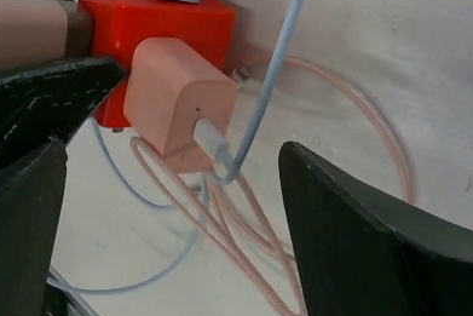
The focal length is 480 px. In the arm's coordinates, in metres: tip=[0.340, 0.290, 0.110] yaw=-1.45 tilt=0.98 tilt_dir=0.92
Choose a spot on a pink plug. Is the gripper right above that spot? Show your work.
Pink plug: at (178, 102)
Going straight down, the gripper lands at: (331, 98)
Error right in the picture ≈ -0.017 m
Error up in the picture ≈ 0.009 m
Picture right, in the arm's axes = (cos(yaw), sin(yaw)) = (cos(-1.45), sin(-1.45)) = (0.121, -0.993)
Picture up, in the arm's axes = (-sin(yaw), cos(yaw)) = (0.993, 0.121)
Move = error right × picture right + error up × picture up = -0.017 × (0.121, -0.993) + 0.009 × (0.993, 0.121) = (0.007, 0.018) m
Goal = tip + move = (0.340, 0.290) + (0.007, 0.018) = (0.347, 0.308) m
Distance to move = √(0.007² + 0.018²) = 0.019 m
Lined up (within 0.02 m)? 0.019 < 0.02, so yes
